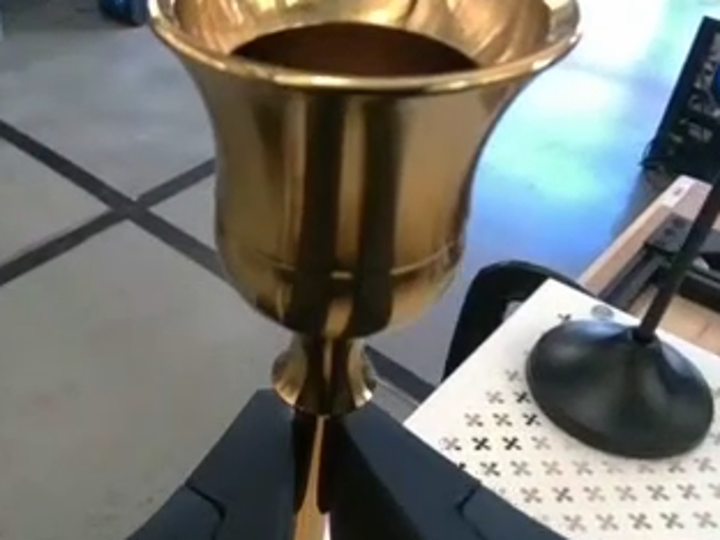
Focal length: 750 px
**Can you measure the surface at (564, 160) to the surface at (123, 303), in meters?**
1.54 meters or so.

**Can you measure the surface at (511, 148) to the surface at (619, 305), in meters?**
2.10 meters or so.

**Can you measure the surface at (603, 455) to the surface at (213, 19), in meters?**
0.25 meters or so.

